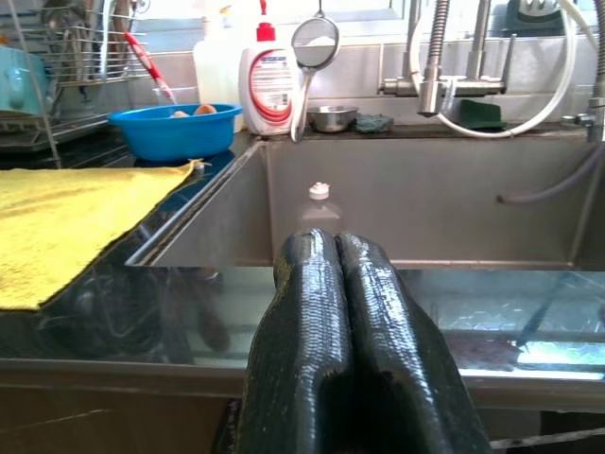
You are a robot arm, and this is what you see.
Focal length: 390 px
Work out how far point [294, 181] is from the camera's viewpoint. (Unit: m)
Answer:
0.632 meters or so.
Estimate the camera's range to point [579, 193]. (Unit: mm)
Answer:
Its depth is about 594 millimeters.
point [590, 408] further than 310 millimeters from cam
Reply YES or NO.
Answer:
NO
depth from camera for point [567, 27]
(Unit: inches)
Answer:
Maybe 22.3 inches.
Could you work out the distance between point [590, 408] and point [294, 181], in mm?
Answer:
My estimate is 531 millimeters.
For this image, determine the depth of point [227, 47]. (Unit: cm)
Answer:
The camera is 57.4 centimeters from point [227, 47].
